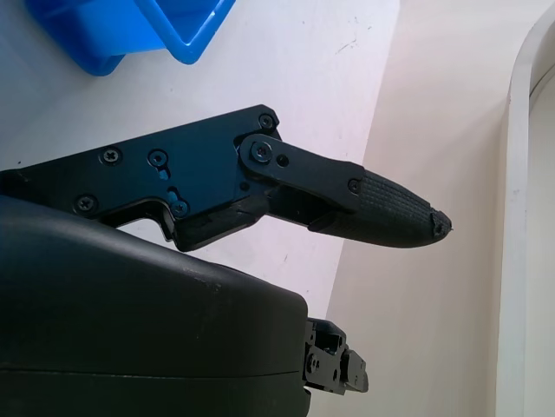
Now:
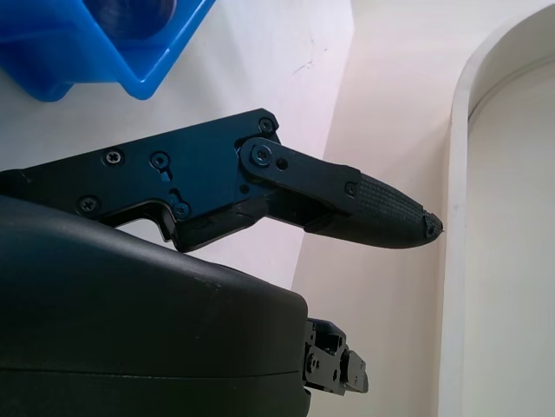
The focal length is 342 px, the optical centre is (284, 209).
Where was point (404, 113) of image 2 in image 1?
[455, 93]
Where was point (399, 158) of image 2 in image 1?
[449, 141]
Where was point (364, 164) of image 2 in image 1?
[409, 149]
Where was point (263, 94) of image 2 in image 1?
[304, 74]
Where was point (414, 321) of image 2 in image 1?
[467, 313]
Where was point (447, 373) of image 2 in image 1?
[506, 369]
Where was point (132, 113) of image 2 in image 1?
[178, 90]
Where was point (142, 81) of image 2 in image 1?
[188, 44]
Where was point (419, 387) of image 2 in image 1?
[472, 382]
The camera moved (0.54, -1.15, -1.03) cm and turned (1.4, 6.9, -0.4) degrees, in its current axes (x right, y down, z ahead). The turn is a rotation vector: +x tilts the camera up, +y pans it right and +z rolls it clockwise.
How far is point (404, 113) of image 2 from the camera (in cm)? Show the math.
In image 1: (455, 93)
Lens distortion: small
With the camera's turn undone = (455, 93) rotated by (-1.4, -6.9, 0.4) degrees = (406, 109)
Shift in y = 109 − 113 = -4 px, too small to triangulate
Depth by eye ≈ 116.7 cm
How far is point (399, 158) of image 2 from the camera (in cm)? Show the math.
In image 1: (449, 141)
Lens distortion: small
With the camera's turn undone = (449, 141) rotated by (-1.4, -6.9, 0.4) degrees = (401, 154)
Shift in y = 154 − 158 = -4 px, too small to triangulate
Depth by eye ≈ 110.3 cm
